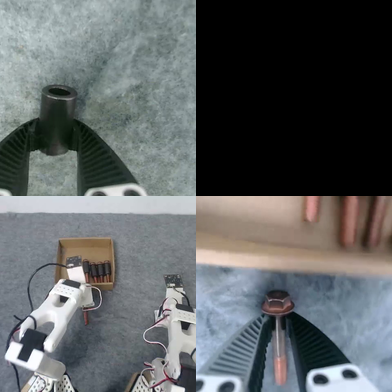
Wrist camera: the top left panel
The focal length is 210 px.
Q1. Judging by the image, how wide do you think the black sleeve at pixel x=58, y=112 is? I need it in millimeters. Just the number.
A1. 18

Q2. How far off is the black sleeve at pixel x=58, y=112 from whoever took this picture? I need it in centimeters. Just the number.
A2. 10.0

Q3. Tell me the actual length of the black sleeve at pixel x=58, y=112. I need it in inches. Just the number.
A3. 1.5

